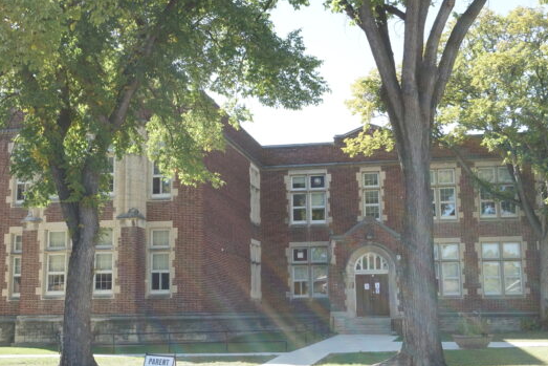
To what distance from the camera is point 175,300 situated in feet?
83.7

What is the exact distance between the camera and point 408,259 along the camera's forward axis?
46.6 feet

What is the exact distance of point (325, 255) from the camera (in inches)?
1355

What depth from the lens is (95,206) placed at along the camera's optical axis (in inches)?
601

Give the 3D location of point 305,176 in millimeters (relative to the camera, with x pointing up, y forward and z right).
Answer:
(305, 34809, 1516)

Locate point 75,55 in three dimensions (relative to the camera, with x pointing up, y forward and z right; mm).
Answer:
(2574, 14493, -3987)

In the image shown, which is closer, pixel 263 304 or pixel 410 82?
pixel 410 82

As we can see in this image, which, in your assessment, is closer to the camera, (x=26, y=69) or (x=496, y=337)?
(x=26, y=69)

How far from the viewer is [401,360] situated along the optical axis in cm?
1418

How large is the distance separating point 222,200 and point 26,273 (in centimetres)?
781

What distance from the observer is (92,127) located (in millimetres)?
14563

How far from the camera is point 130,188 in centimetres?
2586

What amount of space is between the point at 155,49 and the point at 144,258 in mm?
12076

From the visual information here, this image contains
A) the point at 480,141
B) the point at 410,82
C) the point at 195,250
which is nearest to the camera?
the point at 410,82

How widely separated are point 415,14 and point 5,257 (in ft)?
65.8

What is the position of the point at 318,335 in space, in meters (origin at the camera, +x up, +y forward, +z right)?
(-5.97, 28.52, 1.73)

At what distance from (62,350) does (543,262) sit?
21.5 metres

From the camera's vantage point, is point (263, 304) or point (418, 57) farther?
point (263, 304)

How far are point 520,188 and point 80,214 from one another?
2044cm

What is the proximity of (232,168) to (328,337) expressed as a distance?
802cm

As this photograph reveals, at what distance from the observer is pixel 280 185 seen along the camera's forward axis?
115 ft

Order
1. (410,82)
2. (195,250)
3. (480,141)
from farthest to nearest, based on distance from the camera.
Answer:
(480,141) > (195,250) > (410,82)

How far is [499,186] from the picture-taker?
31.8 meters
